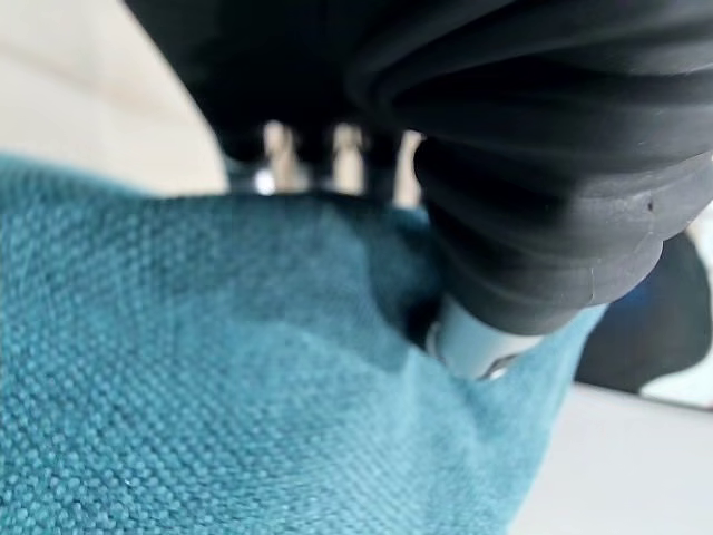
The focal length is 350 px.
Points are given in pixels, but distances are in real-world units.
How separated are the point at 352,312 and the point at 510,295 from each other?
0.036 meters

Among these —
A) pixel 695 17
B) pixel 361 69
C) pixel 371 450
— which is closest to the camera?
pixel 695 17

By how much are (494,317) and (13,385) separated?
0.088 m

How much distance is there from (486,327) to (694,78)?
0.048m

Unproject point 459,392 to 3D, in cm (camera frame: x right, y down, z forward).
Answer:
(3.0, 3.3, 10.9)

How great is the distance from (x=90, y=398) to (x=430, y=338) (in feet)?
0.238

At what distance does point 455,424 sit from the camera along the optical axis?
0.355ft

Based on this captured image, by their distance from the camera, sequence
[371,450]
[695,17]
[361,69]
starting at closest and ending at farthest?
[695,17], [361,69], [371,450]

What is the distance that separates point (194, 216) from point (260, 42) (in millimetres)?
37

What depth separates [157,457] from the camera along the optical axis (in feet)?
0.222

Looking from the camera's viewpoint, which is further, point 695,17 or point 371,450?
point 371,450

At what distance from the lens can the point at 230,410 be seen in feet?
0.242

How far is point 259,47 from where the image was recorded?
2.73 inches

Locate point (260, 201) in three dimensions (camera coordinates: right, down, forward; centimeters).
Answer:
(-2.4, -2.0, 7.9)

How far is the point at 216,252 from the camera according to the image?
75 mm

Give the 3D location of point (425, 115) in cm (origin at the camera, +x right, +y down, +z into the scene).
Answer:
(1.1, -3.0, 6.1)

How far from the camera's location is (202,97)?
0.280 ft

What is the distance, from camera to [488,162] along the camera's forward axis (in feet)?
0.203

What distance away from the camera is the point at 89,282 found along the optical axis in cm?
6.9

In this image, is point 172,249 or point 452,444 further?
point 452,444

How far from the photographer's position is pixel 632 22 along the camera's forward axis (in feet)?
0.124

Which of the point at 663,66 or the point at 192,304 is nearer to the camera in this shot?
the point at 663,66

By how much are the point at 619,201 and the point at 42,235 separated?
0.339 ft
